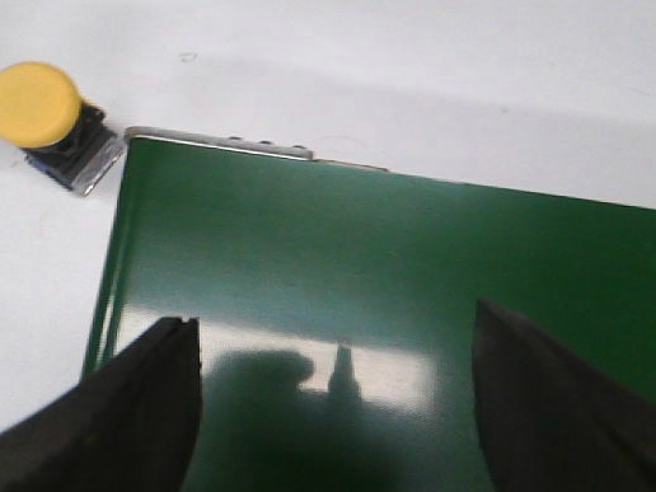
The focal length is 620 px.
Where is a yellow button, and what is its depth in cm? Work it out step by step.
Pixel: (31, 102)
Opposite edges: (13, 141), (51, 65)
Apparent size = sqrt((51 - 13)^2 + (141 - 65)^2) = 85 px
Real size: about 3.6 cm
Distance = focal length * real size / apparent size = 620 * 3.6 / 85 = 26.3 cm
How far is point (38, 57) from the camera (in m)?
0.35
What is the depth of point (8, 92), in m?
0.26
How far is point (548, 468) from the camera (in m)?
0.09
